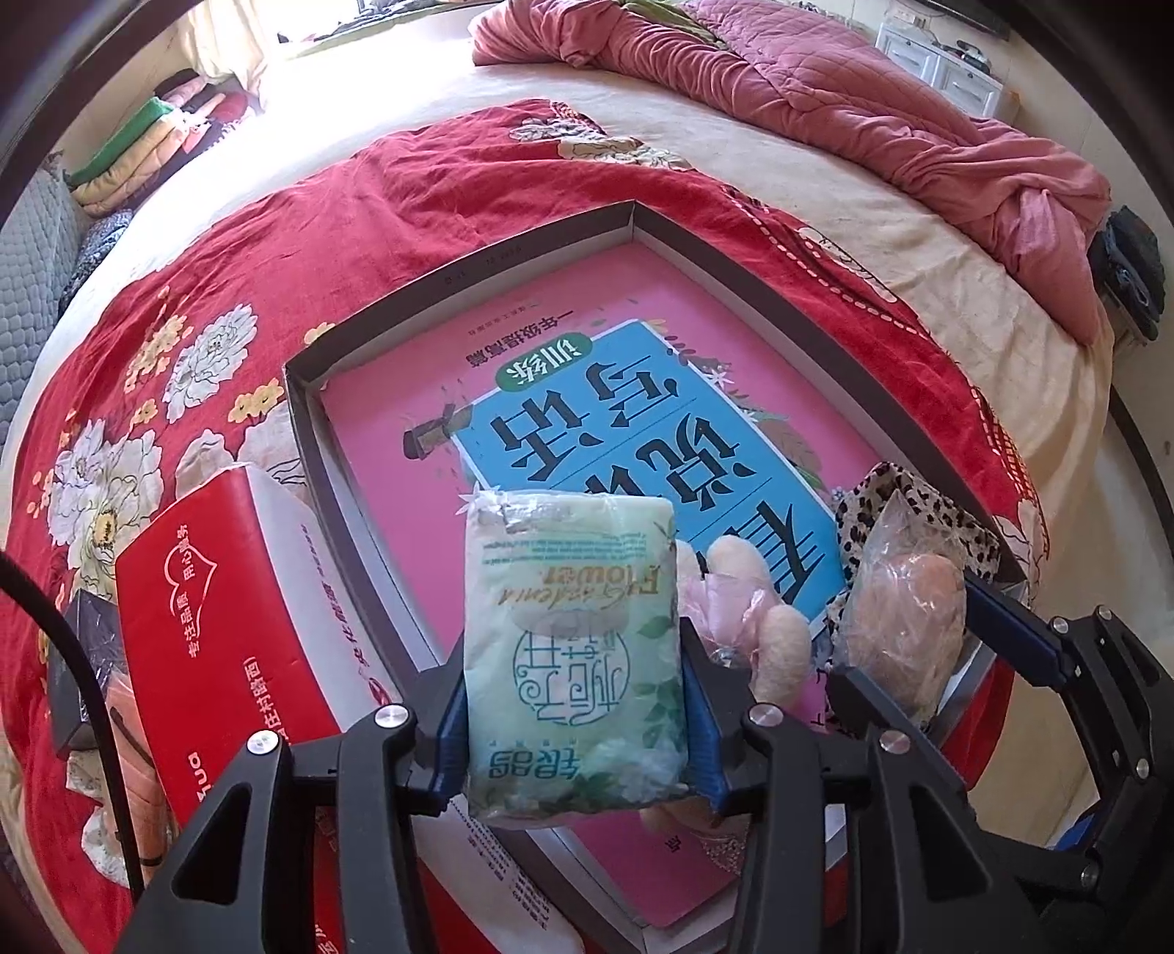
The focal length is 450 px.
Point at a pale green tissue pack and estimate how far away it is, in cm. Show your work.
Pixel: (573, 646)
Edge pixels: (463, 660), (679, 655)
Size in pixels = √((679 - 463)² + (660 - 655)²) = 216 px
Real size ≈ 4.7 cm
Depth = focal length × real size / size in pixels = 450 × 4.7 / 216 = 9.8 cm
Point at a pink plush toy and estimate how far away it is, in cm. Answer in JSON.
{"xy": [742, 595], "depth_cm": 13.5}
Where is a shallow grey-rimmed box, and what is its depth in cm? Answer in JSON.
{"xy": [469, 265], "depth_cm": 21.2}
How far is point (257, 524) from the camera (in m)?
0.101
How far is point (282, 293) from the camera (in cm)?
26.0
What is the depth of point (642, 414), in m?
0.198
